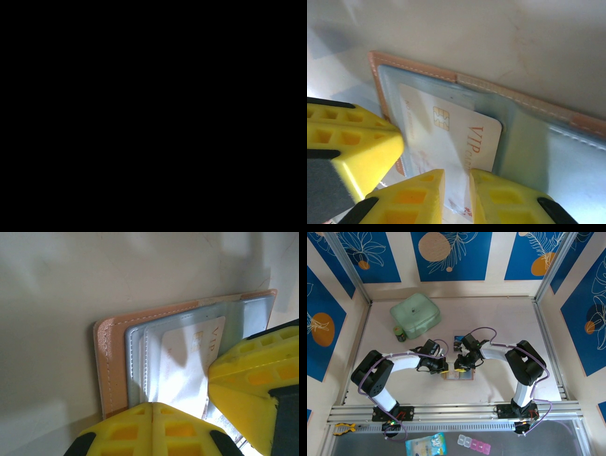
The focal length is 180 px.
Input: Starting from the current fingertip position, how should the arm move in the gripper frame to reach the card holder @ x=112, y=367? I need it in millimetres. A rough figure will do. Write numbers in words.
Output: seventeen millimetres to the left, thirty millimetres up, five millimetres back
